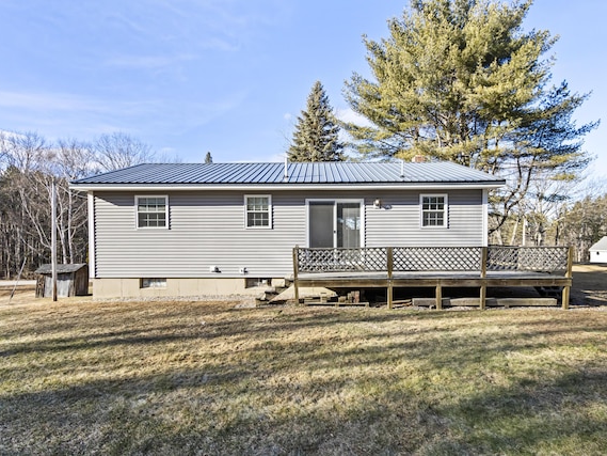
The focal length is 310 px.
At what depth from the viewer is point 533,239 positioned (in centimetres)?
2725

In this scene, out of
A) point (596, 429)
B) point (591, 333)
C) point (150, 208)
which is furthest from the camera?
point (150, 208)

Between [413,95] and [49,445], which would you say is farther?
[413,95]

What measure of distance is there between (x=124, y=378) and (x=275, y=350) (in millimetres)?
2064

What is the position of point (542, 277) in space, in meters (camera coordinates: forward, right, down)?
(7.13, 5.60, 1.15)

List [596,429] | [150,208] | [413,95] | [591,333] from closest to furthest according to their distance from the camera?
[596,429] < [591,333] < [150,208] < [413,95]

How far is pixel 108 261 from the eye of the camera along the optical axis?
9363 millimetres

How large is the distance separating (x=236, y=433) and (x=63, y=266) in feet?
34.9

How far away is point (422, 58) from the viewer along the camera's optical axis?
49.2 ft

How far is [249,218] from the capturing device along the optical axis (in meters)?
9.26

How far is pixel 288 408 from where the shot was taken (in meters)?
3.37

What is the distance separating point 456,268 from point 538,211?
19.1 metres

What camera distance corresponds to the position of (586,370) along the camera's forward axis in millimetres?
3978

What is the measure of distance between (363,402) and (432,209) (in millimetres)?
6663

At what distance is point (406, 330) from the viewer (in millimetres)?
5838

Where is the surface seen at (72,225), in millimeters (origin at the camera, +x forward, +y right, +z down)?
(20707, -14713, -131)

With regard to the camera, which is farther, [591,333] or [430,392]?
[591,333]

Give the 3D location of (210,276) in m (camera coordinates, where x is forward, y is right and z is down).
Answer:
(9.30, -2.69, 1.40)

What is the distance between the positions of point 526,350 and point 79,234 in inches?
1013

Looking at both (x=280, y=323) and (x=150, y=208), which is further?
(x=150, y=208)

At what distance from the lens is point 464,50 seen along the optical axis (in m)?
14.4

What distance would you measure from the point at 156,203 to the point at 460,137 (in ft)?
49.2

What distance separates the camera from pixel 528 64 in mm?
14139
